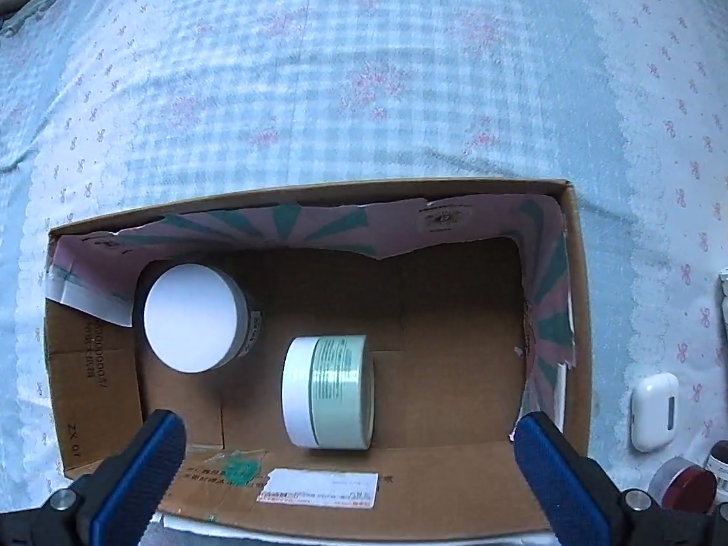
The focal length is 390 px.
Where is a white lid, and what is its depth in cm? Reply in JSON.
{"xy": [299, 392], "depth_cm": 20.1}
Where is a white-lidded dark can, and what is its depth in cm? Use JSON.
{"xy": [196, 317], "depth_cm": 22.4}
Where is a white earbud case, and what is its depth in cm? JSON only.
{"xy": [652, 410], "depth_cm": 20.6}
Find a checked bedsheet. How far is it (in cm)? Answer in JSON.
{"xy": [346, 59], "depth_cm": 26.4}
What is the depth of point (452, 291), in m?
0.245
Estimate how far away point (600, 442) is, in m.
0.227
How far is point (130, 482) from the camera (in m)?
0.075
